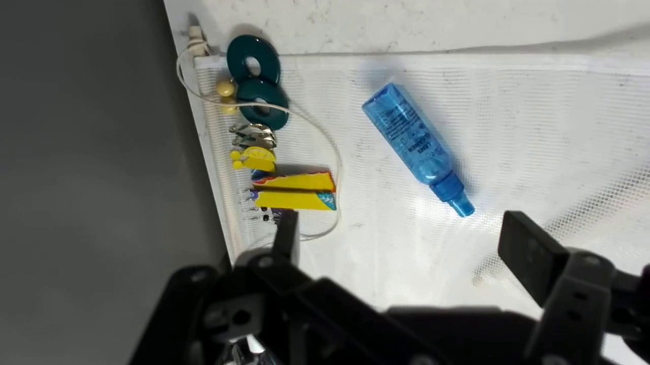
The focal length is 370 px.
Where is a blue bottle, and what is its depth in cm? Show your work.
Position in the image: (393, 115)
Edges: (377, 92), (471, 213)
Size in the image = √((471 − 377)² + (213 − 92)²) = 153 px
Actual size ≈ 12.7 cm
Depth = focal length × actual size / size in the image = 370 × 12.7 / 153 = 30.7 cm
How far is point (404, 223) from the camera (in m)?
0.36
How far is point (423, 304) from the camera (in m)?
0.40
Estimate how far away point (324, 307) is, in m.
0.09
